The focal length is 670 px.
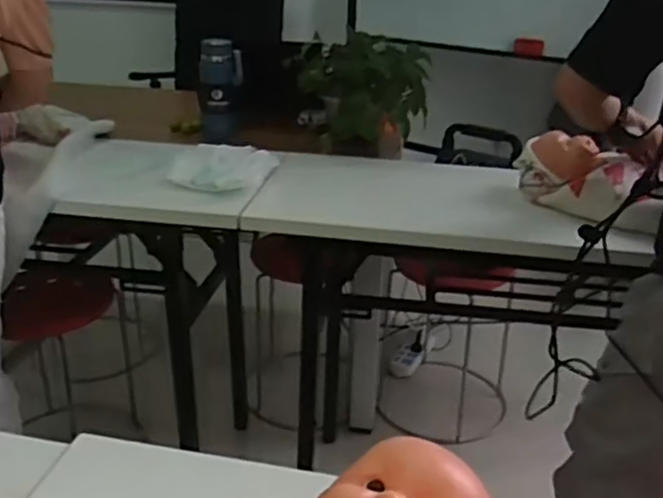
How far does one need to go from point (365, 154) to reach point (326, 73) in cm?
19.9

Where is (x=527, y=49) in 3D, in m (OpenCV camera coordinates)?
(0.780, -0.791, 2.674)

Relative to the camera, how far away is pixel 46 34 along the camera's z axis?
1.22 metres

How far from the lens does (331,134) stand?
1.53 meters

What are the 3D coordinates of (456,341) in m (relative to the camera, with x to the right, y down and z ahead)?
(0.395, 0.291, 2.125)

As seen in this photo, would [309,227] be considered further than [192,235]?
No

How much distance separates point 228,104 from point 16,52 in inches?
19.70

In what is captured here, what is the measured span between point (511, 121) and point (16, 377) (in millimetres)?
1735

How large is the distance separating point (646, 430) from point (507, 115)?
5.165 feet

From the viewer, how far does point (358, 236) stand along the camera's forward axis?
1.17m

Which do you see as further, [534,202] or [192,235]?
[192,235]

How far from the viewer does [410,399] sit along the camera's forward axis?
2102 mm

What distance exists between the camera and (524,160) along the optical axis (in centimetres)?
125.7

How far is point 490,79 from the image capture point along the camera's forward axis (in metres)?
2.35

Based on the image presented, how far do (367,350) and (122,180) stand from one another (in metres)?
0.78

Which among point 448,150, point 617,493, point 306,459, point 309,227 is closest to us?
point 617,493

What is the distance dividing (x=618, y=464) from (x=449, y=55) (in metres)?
1.74

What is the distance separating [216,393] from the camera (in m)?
1.77

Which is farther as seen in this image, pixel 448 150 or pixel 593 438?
pixel 448 150

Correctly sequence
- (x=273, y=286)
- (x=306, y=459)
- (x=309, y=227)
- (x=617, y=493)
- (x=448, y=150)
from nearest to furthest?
(x=617, y=493) → (x=309, y=227) → (x=306, y=459) → (x=448, y=150) → (x=273, y=286)

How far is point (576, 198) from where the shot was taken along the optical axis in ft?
3.92

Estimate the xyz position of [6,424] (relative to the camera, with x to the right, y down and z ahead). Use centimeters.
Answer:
(-57.4, 30.9, 119.0)

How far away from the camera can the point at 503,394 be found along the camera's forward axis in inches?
76.25
